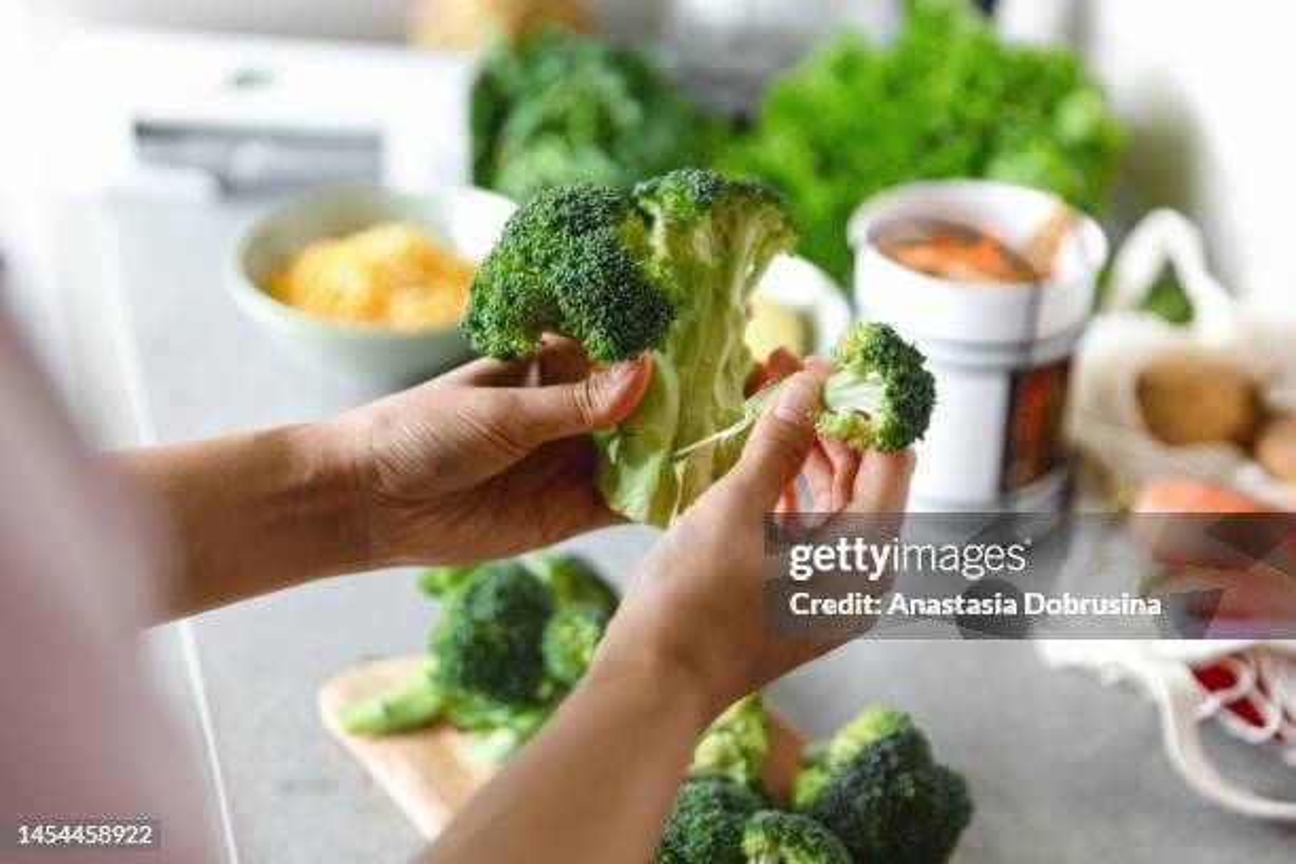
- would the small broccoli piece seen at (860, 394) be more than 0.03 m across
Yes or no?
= Yes
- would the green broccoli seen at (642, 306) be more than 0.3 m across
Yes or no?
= No
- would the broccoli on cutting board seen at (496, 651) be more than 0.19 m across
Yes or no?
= No
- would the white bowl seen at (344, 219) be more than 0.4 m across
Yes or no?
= No
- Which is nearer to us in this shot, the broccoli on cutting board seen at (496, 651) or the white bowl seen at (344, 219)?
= broccoli on cutting board
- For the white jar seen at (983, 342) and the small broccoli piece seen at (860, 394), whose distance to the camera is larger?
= white jar
